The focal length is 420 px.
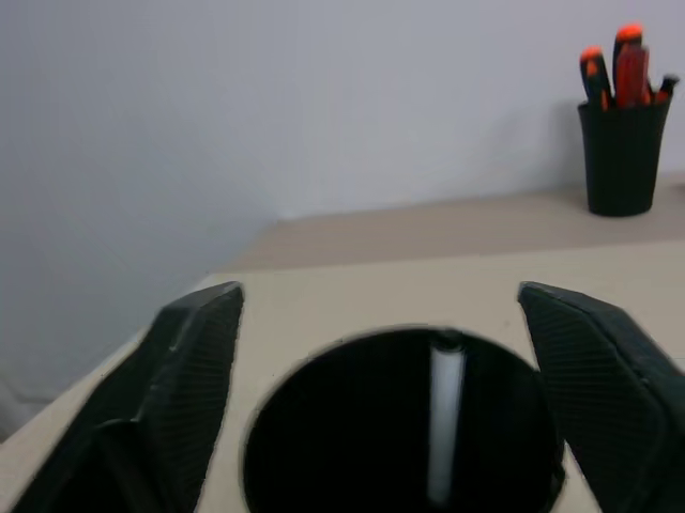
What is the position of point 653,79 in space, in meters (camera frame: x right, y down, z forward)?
(0.368, -0.212, 0.488)

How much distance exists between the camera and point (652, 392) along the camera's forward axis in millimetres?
59

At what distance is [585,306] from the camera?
0.252 feet

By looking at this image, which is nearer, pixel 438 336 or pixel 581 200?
pixel 438 336

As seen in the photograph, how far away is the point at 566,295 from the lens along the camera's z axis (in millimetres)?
84

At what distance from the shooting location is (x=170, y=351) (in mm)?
65

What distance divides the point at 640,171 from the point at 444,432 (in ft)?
1.373

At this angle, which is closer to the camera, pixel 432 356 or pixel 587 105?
pixel 432 356

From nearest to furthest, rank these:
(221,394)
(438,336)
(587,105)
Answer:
(221,394)
(438,336)
(587,105)

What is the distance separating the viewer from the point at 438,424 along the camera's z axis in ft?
0.510

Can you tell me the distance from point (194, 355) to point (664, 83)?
52.4 cm

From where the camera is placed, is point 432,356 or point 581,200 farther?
point 581,200

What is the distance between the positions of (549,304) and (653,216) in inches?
17.95

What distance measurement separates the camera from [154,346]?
67mm

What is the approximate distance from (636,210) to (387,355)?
1.396 ft

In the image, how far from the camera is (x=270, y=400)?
13.9 centimetres

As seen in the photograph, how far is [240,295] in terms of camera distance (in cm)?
10.0

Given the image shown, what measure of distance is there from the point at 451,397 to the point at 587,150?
0.412m

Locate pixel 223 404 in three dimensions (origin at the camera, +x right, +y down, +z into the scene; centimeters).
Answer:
(-2.4, 3.0, 8.6)

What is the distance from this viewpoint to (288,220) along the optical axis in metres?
0.715

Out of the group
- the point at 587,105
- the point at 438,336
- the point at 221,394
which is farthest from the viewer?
the point at 587,105

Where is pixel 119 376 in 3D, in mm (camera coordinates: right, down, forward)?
(-33, 18, 62)
